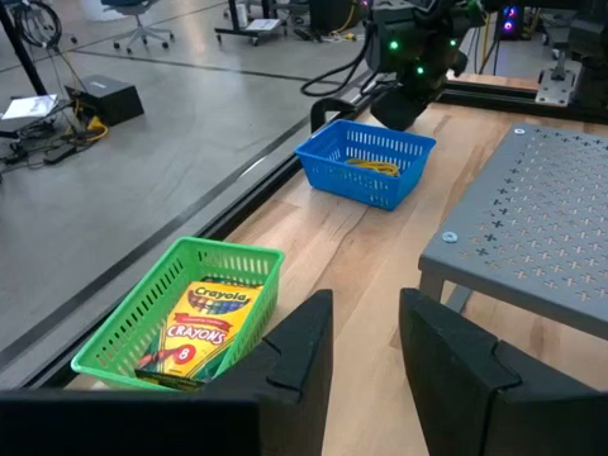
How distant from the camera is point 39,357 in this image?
146.1 centimetres

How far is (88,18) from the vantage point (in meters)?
5.22

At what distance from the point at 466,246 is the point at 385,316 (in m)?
0.15

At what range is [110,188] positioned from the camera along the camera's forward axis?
2337 millimetres

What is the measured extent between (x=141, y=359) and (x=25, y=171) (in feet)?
9.18

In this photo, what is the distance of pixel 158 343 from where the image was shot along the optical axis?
0.34m

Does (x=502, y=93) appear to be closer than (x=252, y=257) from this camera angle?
No

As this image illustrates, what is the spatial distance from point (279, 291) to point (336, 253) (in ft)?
0.26

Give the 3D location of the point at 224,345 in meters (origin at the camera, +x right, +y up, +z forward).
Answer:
(-0.063, -0.094, 0.332)

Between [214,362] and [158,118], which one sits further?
[158,118]

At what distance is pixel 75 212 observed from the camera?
2.19 metres

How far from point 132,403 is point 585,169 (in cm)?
35.3

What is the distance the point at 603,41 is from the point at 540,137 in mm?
368

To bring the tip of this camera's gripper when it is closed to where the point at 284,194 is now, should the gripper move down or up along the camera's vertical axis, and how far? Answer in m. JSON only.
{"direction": "up", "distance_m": 0.065}

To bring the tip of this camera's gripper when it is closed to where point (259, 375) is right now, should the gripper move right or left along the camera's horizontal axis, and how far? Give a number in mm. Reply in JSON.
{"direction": "left", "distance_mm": 24}

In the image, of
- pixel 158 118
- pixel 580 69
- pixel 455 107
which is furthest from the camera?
pixel 158 118

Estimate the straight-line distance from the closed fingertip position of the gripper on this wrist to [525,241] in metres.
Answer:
0.18

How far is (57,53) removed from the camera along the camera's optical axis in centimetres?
386.6

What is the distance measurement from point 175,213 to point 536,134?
1.92 m

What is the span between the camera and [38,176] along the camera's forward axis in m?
2.54

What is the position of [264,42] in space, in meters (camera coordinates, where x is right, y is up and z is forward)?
(-0.417, 1.968, 4.388)

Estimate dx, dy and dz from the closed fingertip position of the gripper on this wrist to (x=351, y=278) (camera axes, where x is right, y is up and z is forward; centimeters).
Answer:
(3.2, -3.2, 31.4)

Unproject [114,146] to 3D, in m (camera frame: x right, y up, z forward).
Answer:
(-1.236, 0.534, 2.763)

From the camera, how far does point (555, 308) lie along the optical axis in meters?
0.21

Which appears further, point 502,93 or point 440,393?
point 502,93

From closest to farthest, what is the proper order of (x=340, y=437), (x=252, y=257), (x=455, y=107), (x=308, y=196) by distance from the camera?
(x=340, y=437), (x=252, y=257), (x=308, y=196), (x=455, y=107)

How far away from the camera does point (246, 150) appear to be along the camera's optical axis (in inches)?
99.25
